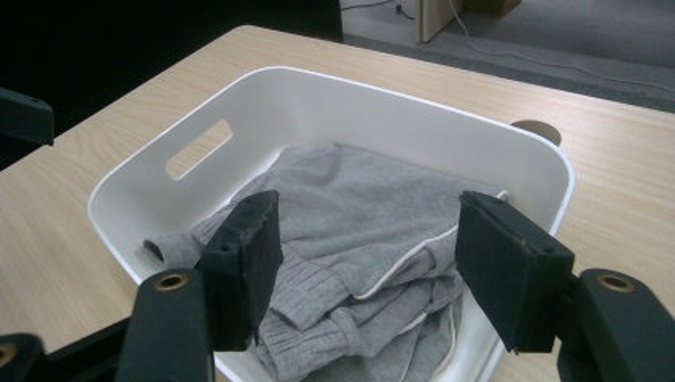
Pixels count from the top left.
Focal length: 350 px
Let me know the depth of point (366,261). Depth: 0.222 m.
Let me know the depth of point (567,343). Depth: 0.066 m.
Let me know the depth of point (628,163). Depth: 0.294 m.
